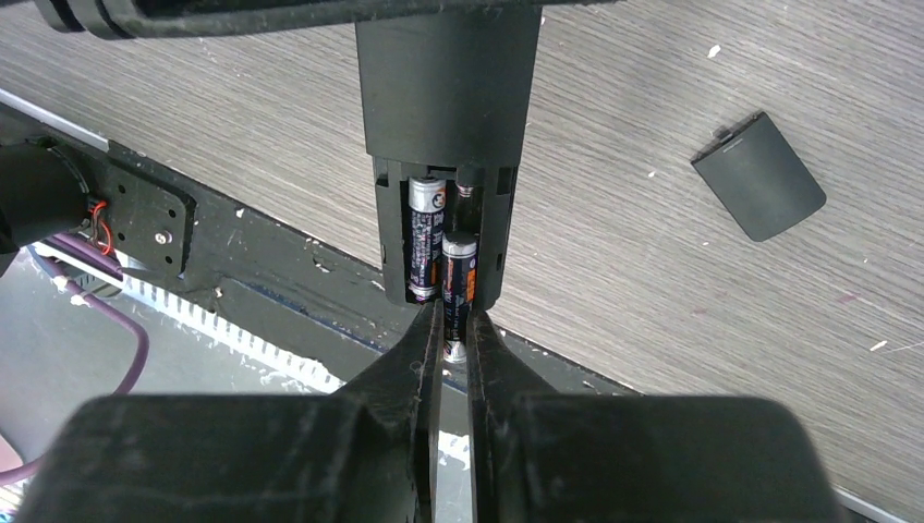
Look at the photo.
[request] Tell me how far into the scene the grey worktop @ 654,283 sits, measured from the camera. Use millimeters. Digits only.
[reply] 272
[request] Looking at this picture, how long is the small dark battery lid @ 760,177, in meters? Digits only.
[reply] 0.061
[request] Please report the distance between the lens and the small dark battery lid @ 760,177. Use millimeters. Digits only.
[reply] 228
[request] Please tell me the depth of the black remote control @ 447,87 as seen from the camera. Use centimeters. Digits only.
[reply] 10.0
